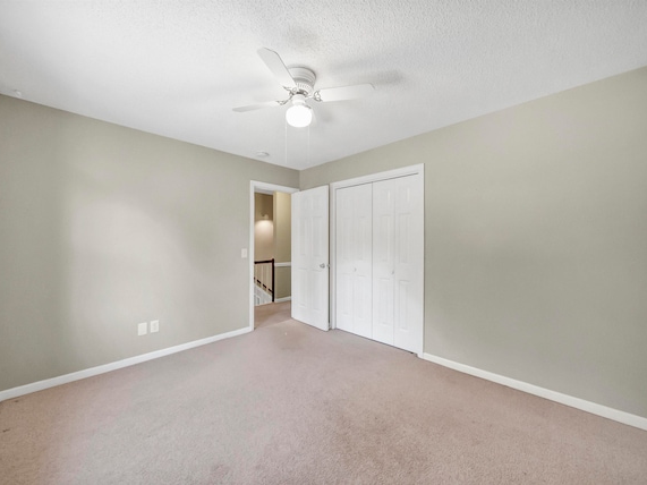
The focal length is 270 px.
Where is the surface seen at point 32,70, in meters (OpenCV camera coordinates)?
(-2.07, -1.22, 1.88)

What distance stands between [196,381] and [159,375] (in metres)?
0.43

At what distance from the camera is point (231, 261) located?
3650 millimetres

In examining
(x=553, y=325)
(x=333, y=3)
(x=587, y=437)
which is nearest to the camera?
(x=333, y=3)

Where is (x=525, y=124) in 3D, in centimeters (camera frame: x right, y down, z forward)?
(175, -103, 232)

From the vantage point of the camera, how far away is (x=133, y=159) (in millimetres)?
2827

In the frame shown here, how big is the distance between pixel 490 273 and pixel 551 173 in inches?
37.9

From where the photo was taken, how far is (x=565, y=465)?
1.57m

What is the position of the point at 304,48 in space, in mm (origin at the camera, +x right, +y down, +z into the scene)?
(-123, -1224, 1675)

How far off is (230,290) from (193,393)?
4.93ft

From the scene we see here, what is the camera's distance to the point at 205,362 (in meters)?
2.87

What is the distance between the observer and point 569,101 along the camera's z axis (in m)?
2.12

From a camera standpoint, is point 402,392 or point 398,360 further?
point 398,360

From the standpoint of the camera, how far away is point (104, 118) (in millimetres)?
2615

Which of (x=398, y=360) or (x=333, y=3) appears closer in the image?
(x=333, y=3)

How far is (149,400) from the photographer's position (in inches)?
85.9

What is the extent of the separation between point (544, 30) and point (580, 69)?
647 millimetres

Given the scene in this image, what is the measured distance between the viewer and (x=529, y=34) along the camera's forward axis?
156 centimetres

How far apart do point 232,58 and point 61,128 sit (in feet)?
6.32

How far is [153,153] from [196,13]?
6.50ft

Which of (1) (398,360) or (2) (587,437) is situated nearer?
(2) (587,437)

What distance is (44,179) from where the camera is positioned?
2.35 m

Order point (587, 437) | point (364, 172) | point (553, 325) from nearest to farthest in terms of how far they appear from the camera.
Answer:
point (587, 437)
point (553, 325)
point (364, 172)
